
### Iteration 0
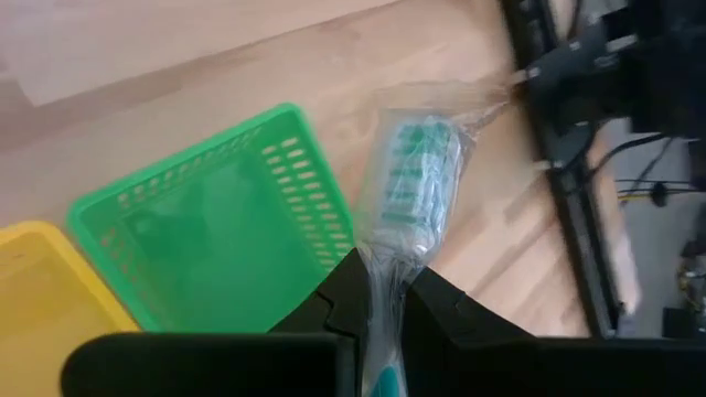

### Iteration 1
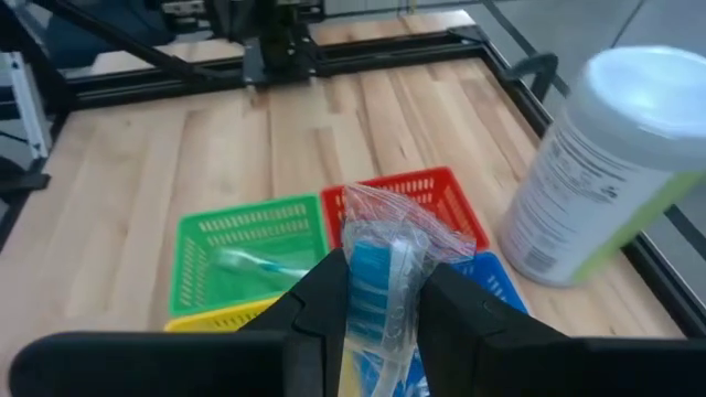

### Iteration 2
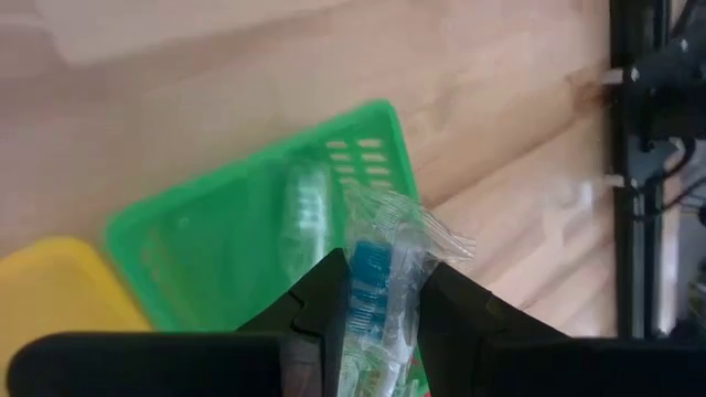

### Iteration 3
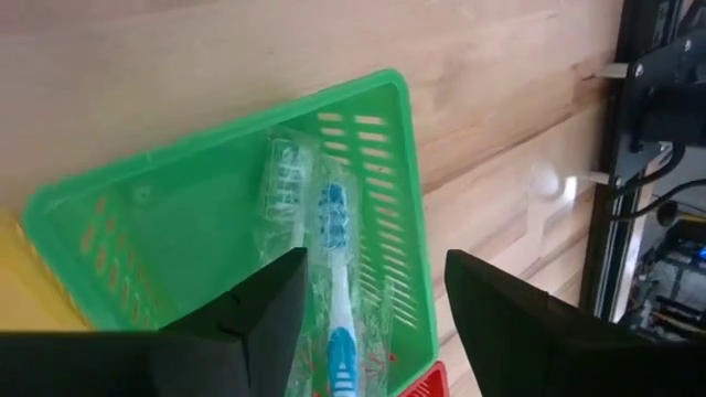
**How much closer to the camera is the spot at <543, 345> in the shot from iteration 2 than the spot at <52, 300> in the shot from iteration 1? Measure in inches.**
13.6


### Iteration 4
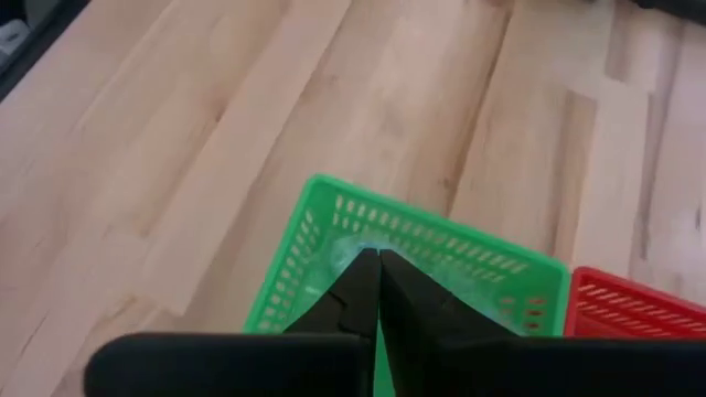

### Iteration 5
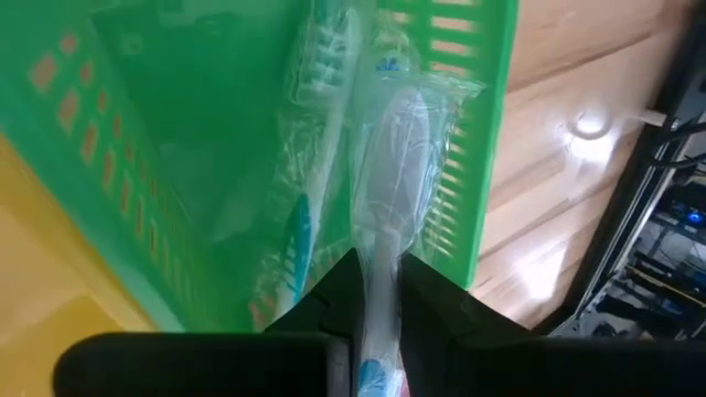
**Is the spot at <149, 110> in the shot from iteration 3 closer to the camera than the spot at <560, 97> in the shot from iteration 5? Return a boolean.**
True

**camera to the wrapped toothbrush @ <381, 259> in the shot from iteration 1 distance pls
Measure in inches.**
3.6

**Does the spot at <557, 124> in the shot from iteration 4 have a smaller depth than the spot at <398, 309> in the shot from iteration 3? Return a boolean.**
False

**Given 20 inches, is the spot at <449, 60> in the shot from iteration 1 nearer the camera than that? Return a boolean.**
False

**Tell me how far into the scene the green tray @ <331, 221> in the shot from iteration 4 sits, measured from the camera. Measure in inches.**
9.2

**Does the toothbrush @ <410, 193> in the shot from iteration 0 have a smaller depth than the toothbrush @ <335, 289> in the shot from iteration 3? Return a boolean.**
True

